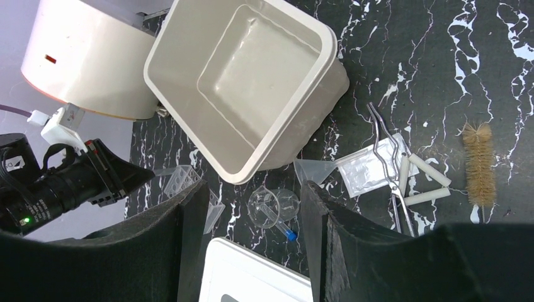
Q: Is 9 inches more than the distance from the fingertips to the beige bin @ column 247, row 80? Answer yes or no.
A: no
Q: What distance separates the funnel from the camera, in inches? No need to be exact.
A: about 16 inches
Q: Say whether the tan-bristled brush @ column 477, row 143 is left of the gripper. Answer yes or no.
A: no
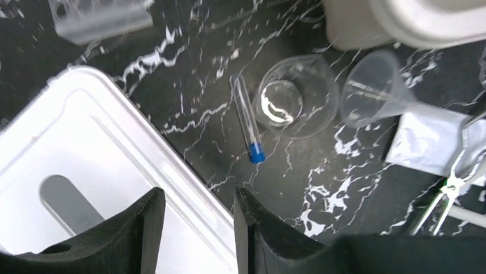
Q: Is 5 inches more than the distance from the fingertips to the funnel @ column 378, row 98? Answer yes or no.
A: no
